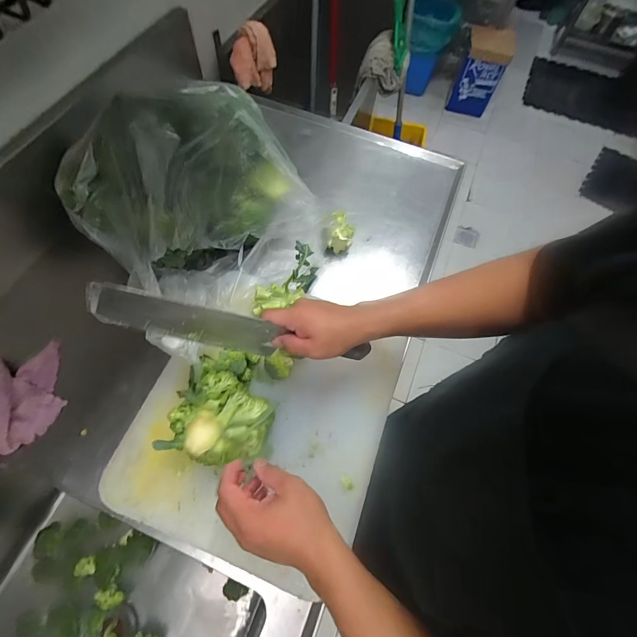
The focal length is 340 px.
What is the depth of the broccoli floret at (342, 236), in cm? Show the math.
Edges: (344, 213), (333, 254)
Actual size across the line of sight ≈ 8.1 cm
Apparent size = √((344 - 333)² + (254 - 213)²) = 42 px
Depth = focal length × actual size / apparent size = 340 × 8.1 / 42 = 65.6 cm
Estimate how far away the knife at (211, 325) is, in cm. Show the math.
Edges: (86, 296), (359, 359)
Actual size across the line of sight ≈ 34.7 cm
Apparent size = √((359 - 86)² + (359 - 296)²) = 280 px
Depth = focal length × actual size / apparent size = 340 × 34.7 / 280 = 42.1 cm
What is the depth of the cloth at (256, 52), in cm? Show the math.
Edges: (249, 20), (249, 89)
Actual size across the line of sight ≈ 17.5 cm
Apparent size = 89 - 20 = 69 px
Depth = focal length × actual size / apparent size = 340 × 17.5 / 69 = 86.2 cm
